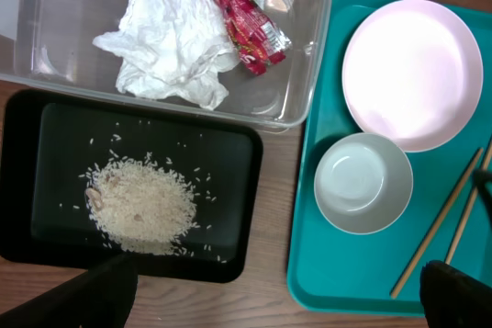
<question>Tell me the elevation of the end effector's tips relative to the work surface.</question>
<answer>11.4 in</answer>
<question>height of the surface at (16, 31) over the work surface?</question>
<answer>1.0 in</answer>
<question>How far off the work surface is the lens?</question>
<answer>15.0 in</answer>
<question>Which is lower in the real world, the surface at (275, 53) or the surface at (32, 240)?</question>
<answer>the surface at (32, 240)</answer>
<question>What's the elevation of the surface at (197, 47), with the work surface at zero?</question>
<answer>1.1 in</answer>
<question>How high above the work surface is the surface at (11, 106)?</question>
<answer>1.4 in</answer>
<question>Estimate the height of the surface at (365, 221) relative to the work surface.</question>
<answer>0.9 in</answer>
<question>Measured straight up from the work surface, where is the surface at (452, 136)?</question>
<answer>0.6 in</answer>
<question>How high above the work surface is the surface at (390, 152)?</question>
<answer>1.1 in</answer>
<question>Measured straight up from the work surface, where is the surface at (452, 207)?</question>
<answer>0.0 in</answer>
